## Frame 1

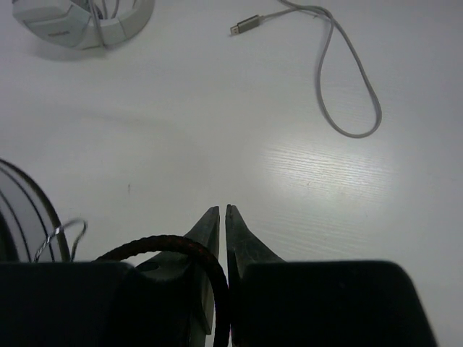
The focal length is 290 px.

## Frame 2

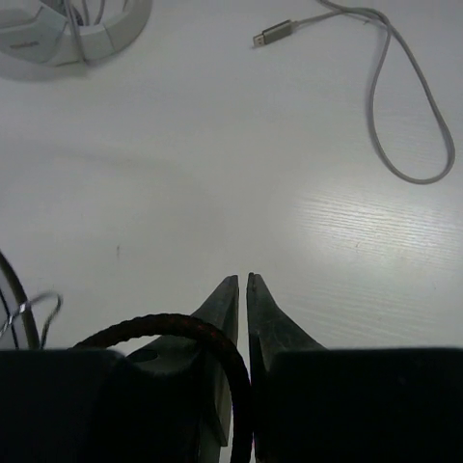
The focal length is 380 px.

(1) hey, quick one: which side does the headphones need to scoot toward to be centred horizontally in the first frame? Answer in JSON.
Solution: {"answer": "right"}
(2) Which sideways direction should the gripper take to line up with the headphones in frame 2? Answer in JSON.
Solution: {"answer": "left"}
